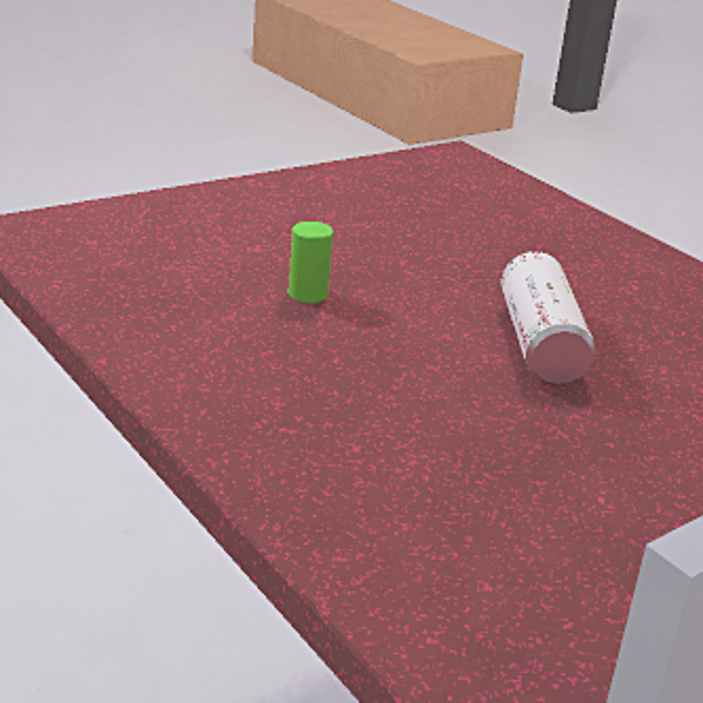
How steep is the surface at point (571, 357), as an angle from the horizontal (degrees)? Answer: 90 degrees
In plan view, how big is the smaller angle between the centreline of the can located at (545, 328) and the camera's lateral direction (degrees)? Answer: 88 degrees
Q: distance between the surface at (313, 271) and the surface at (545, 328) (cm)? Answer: 20.2 centimeters
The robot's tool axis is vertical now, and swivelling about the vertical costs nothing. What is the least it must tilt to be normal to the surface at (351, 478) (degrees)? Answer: 0 degrees
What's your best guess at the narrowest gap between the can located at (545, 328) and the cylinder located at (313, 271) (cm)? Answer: 14.5 centimeters
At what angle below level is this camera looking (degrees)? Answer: 30 degrees
